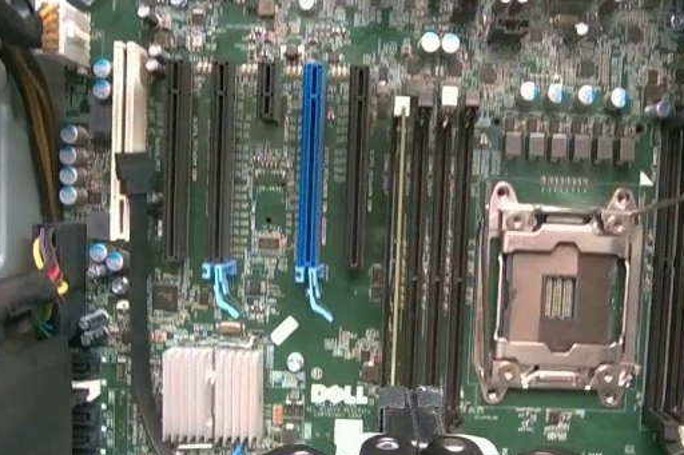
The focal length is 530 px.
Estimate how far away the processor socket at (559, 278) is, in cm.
24.6
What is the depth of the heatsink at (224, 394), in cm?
24.1
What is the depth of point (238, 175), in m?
0.24
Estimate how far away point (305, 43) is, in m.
0.24
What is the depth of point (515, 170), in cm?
24.3
